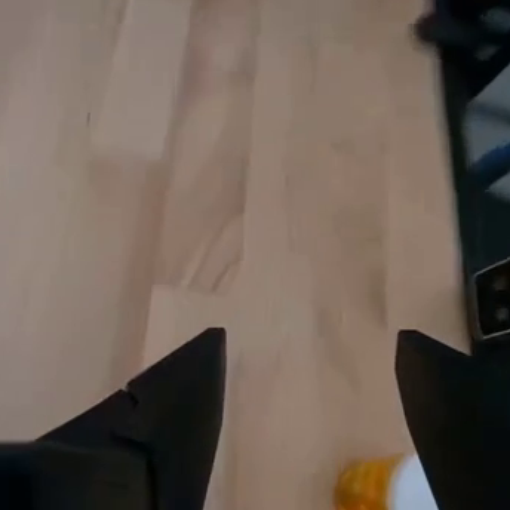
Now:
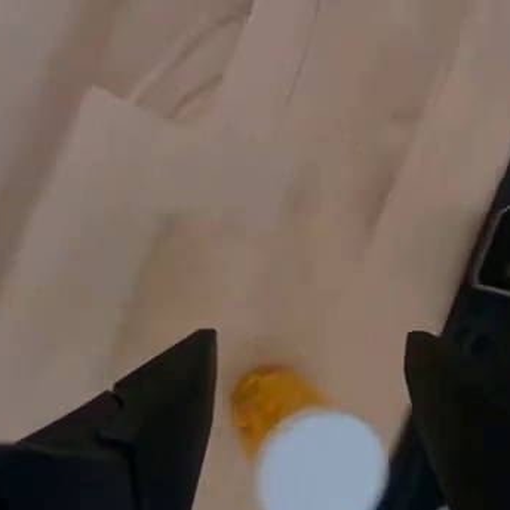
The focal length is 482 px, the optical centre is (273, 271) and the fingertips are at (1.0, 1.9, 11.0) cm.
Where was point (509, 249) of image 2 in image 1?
[491, 302]
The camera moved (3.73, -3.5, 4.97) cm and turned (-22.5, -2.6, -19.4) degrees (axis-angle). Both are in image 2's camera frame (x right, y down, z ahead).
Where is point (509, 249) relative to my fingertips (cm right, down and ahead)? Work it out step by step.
In image 1: (491, 302)
Lens distortion: small
With the camera's turn undone = (491, 302) rotated by (22.5, 2.6, 19.4) degrees = (532, 190)
Parallax in y = 190 - 249 = -59 px
Pixels from centre = 190 - 271 = -81 px
Depth = (focal length * move down - pixels from centre * move ahead) / parallax = (482 * (-3.5) - (-81) * 4.97) / (-59) = (-1687 - (-402.57)) / (-59) = -1284.43 / (-59) = 21.8 cm
Right of the camera = (x - centre x) * depth / focal length = (509 - 273) * 21.8 / 482 = 10.7 cm
Down from the camera = (y - centre y) * depth / focal length = (249 - 271) * 21.8 / 482 = -1.0 cm
From the fingertips = (right, down, depth) - fingertips = (10.7, -1.0, 21.8) - (1.0, 1.9, 11.0) = (9.7, -2.9, 10.8) cm
Between the fingers? no
